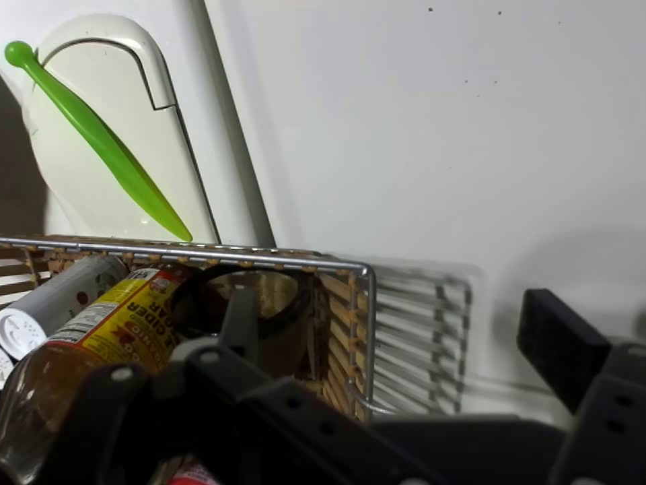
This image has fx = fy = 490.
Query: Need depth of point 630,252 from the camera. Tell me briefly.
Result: Its depth is about 12.3 inches.
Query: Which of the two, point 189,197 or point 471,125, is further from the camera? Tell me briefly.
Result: It would be point 189,197.
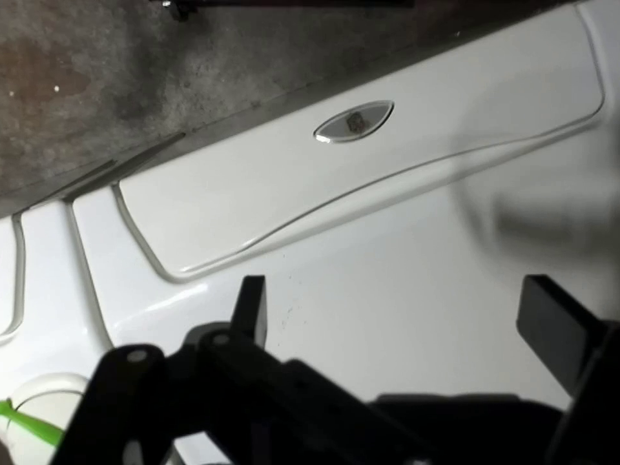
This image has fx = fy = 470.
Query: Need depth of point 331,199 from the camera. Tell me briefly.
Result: Its depth is about 21.1 inches.
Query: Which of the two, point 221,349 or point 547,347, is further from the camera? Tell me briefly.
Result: It would be point 547,347.
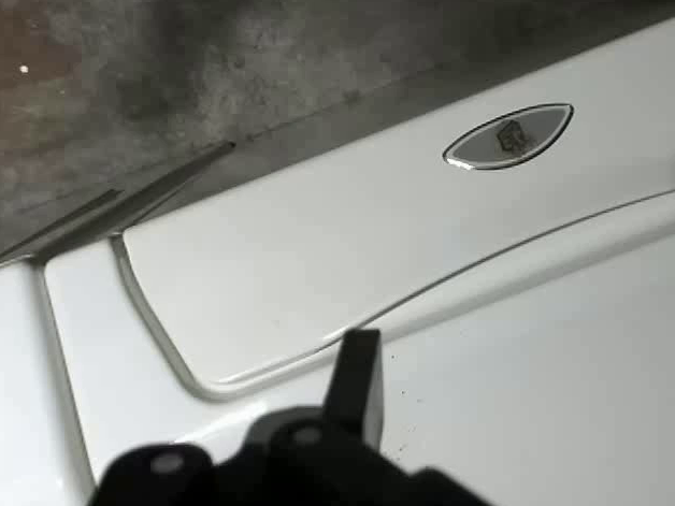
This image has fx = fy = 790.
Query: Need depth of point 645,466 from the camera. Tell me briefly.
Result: Its depth is about 20.7 inches.
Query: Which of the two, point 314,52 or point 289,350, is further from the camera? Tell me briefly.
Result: It would be point 314,52.
